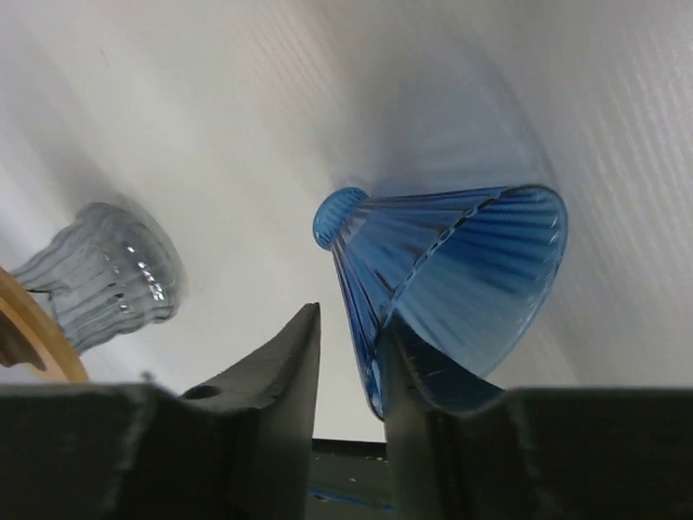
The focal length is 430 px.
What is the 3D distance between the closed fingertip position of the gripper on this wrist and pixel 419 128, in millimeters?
74

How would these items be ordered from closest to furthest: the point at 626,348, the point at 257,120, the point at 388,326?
the point at 388,326 < the point at 626,348 < the point at 257,120

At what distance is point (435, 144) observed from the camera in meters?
0.161

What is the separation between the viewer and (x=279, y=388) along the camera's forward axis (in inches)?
2.97

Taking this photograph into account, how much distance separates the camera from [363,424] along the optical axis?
0.306 metres

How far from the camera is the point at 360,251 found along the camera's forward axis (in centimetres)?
14.5

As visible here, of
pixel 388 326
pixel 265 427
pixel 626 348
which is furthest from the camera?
pixel 626 348

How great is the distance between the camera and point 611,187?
0.445 feet

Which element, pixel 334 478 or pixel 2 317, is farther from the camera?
pixel 334 478

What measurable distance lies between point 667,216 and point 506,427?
0.132 meters

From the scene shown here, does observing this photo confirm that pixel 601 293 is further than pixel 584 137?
Yes

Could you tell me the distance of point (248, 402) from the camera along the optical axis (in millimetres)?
65

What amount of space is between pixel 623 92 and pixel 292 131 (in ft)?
0.425

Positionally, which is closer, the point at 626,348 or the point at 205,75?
the point at 626,348

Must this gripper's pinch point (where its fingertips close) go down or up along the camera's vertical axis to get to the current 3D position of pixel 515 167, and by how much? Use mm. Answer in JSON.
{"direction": "up", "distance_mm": 51}

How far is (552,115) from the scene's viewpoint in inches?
5.26

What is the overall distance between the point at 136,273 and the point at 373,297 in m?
0.240

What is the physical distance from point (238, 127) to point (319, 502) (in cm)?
37.1

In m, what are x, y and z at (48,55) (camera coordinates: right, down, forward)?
(-0.195, -0.133, 0.269)

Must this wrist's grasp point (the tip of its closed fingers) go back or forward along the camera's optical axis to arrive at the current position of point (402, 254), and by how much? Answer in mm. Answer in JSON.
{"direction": "back", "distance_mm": 22}

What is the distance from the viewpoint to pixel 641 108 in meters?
0.121

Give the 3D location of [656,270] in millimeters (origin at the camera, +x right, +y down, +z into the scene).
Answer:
(103, 2, 142)

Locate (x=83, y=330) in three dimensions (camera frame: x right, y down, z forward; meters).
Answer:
(-0.187, 0.048, 0.294)

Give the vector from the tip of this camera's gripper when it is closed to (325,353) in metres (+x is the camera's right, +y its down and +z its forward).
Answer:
(-0.016, 0.043, 0.132)

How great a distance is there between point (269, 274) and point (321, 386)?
3.82 inches

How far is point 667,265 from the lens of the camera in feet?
0.456

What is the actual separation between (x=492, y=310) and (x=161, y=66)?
20.2 centimetres
